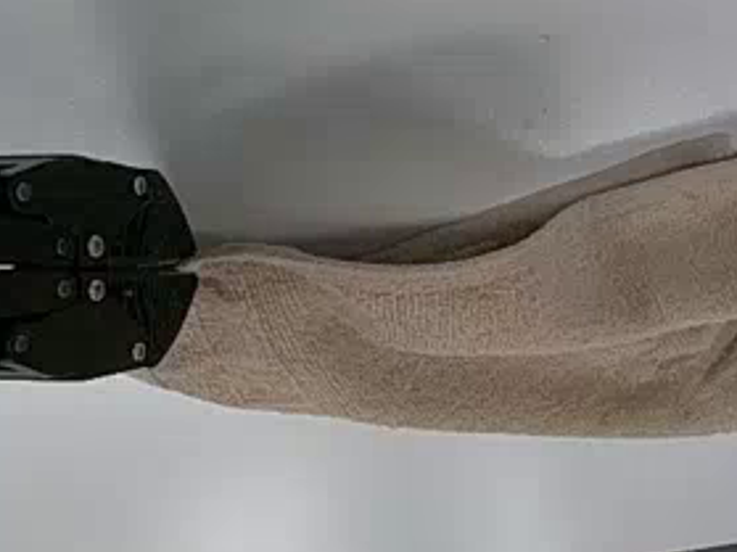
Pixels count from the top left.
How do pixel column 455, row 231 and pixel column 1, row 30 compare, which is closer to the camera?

pixel column 1, row 30

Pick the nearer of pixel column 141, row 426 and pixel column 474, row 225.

pixel column 474, row 225

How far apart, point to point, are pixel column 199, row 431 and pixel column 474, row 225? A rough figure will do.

18 centimetres

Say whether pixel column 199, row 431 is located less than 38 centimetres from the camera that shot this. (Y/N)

Y

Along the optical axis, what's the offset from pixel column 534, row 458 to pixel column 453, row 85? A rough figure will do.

-16 centimetres

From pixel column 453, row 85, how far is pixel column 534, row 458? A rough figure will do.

25 centimetres

